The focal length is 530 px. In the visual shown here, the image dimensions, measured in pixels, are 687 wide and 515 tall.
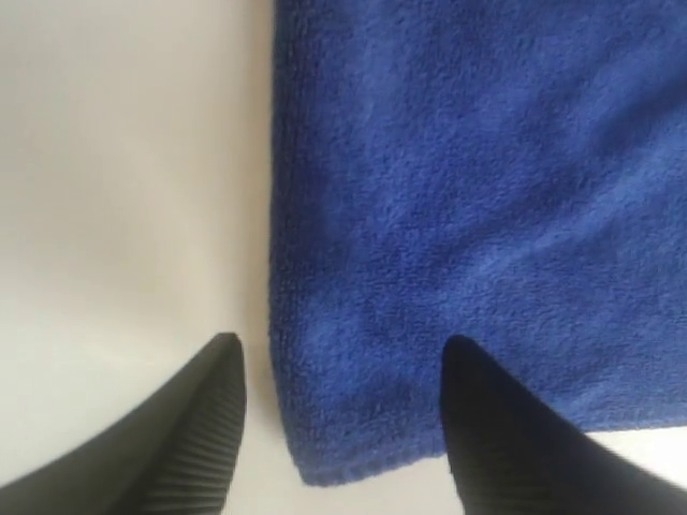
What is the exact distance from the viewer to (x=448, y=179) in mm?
125

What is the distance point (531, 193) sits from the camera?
0.128 metres

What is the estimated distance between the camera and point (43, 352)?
0.126 metres

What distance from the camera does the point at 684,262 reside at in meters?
0.142

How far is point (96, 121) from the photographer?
116 mm

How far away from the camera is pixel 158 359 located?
131 mm

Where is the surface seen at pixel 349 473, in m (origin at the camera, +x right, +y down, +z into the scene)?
(0.002, 0.062, 0.138)

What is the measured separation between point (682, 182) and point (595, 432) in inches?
3.05

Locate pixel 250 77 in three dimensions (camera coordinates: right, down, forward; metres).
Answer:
(-0.021, -0.036, 0.120)

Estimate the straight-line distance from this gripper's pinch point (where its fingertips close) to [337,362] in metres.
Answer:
0.009

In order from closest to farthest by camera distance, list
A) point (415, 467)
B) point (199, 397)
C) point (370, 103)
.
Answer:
1. point (199, 397)
2. point (370, 103)
3. point (415, 467)

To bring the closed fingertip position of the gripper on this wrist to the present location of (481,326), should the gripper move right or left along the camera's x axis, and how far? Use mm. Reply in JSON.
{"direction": "right", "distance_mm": 36}

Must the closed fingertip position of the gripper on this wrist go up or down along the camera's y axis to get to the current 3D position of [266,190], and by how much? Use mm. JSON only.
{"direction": "up", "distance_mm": 43}

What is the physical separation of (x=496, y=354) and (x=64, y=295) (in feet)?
0.349

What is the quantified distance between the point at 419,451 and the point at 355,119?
0.286ft

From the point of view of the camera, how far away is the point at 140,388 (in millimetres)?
132

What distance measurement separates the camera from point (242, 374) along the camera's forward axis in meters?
0.114

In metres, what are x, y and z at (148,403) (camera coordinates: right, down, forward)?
(-0.031, 0.027, 0.085)

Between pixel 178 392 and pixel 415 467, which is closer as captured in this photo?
pixel 178 392

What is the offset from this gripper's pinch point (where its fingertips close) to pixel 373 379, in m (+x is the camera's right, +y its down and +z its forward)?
(0.008, 0.004, 0.013)

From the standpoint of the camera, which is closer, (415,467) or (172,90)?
(172,90)

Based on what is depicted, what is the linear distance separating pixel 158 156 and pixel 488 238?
3.14 inches

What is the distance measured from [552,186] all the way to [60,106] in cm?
11.3

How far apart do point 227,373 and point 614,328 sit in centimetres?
10.3

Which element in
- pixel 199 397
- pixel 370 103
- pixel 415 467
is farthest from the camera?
pixel 415 467

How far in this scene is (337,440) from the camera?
13.3 centimetres

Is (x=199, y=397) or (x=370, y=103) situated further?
(x=370, y=103)
